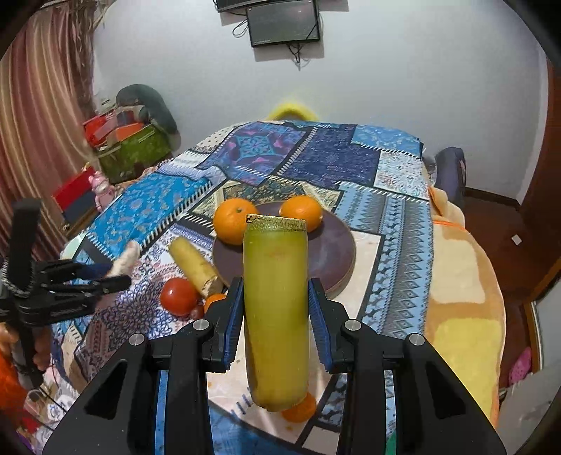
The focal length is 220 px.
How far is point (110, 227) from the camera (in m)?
0.36
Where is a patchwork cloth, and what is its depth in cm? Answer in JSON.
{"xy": [351, 165], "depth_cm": 45.6}
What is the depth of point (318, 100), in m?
1.12
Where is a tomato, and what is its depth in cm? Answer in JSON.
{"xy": [179, 296], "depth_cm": 22.5}
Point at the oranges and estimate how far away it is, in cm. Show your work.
Location: (231, 221)
Edges: (221, 241), (243, 198)
Size in pixels = sqrt((243 - 221)^2 + (241 - 198)^2) = 48 px
Real size ≈ 6.6 cm
Depth = focal length * real size / size in pixels = 220 * 6.6 / 48 = 30.2 cm
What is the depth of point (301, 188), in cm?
42.5
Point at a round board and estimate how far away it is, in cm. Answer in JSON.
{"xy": [330, 252], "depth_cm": 28.7}
